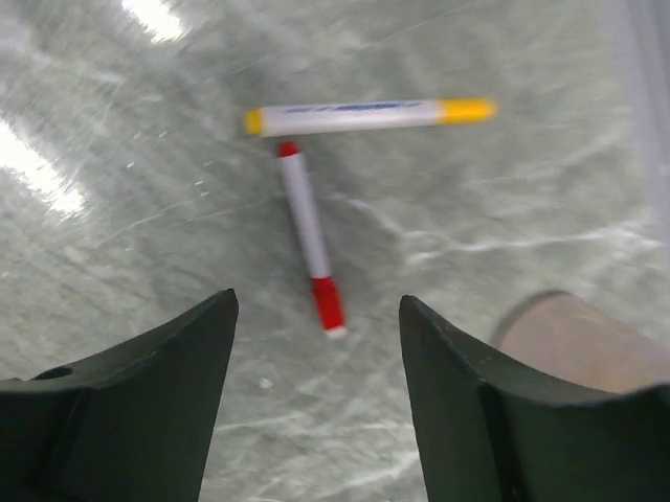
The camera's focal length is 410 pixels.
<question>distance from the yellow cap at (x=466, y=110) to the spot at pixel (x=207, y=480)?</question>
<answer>About 27.3 cm</answer>
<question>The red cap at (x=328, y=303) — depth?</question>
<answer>About 22.8 cm</answer>
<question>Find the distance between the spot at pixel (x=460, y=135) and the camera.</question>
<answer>About 21.9 cm</answer>
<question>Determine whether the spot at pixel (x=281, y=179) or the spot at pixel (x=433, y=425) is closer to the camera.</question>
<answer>The spot at pixel (x=433, y=425)</answer>
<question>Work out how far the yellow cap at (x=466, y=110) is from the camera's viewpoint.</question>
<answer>About 20.4 cm</answer>
